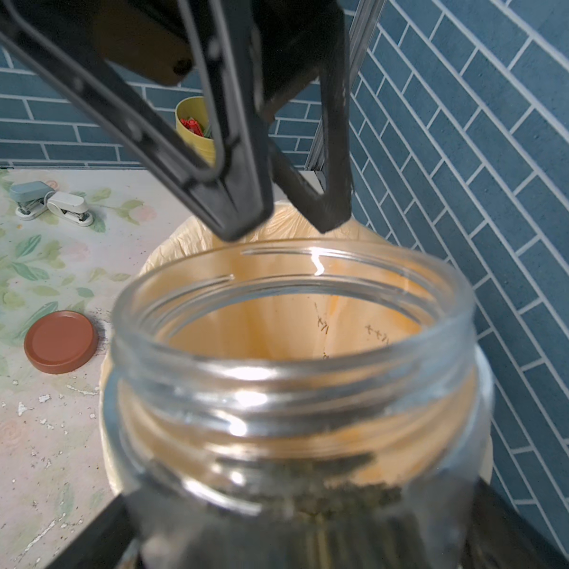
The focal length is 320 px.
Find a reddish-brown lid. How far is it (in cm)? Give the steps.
Position in the image: (61, 338)
Endpoints: (47, 315), (74, 369)
Span in the image = √((74 - 47)² + (369 - 315)²) = 60 px
Real span ≈ 8.6 cm
Depth = focal length × real span / span in the image = 320 × 8.6 / 60 = 45.9 cm
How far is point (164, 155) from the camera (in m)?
0.080
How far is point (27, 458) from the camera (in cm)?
38.3
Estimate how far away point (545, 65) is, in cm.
37.0
